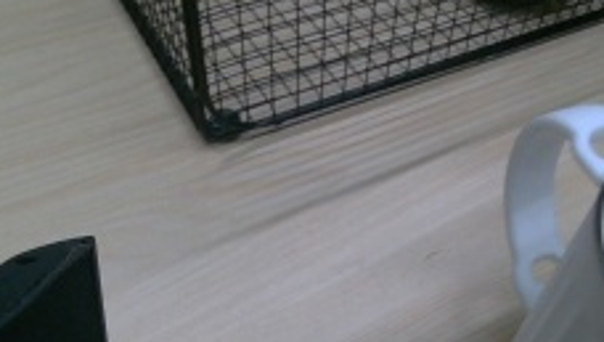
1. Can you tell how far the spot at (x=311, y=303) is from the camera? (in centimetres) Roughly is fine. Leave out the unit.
23
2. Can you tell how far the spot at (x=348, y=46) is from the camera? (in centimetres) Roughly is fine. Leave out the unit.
34
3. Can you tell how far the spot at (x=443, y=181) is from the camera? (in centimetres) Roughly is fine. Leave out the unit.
27
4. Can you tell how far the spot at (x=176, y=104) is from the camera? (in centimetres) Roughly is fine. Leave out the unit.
30
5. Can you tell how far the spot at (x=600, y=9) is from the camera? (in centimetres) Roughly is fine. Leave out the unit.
36
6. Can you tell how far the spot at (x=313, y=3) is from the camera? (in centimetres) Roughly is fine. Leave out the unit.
37
